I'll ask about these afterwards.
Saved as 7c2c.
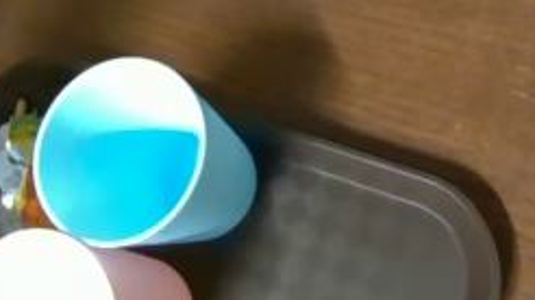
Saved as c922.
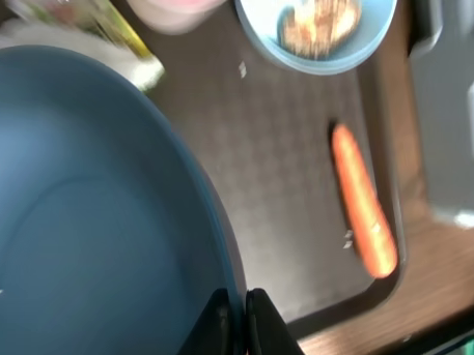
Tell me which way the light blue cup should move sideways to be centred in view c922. left
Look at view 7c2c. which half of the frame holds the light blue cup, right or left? left
